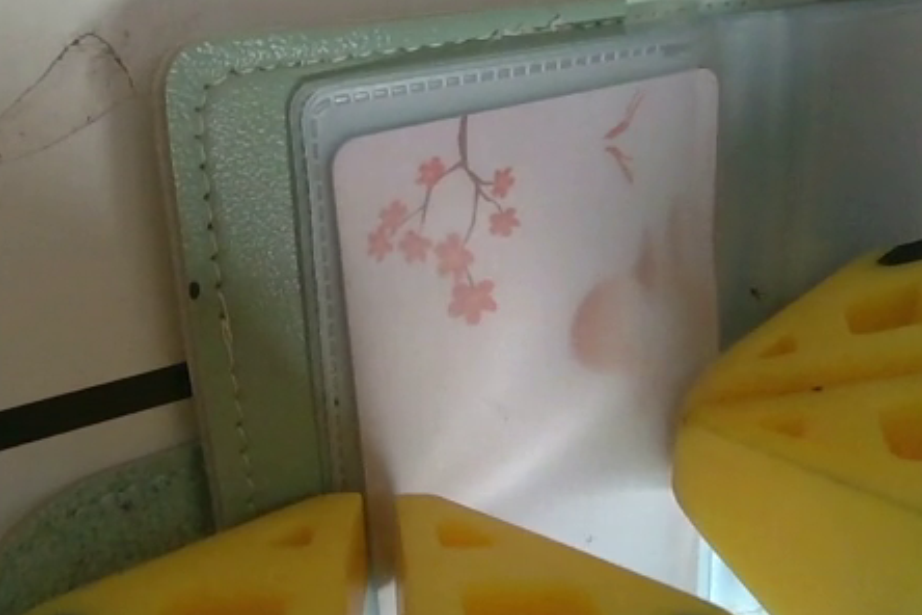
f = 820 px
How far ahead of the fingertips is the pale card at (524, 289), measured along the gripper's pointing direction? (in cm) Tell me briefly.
1.5 cm.

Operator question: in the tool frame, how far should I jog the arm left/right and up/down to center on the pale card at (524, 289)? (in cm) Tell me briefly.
Move the gripper 1.7 cm right and 2.3 cm up.

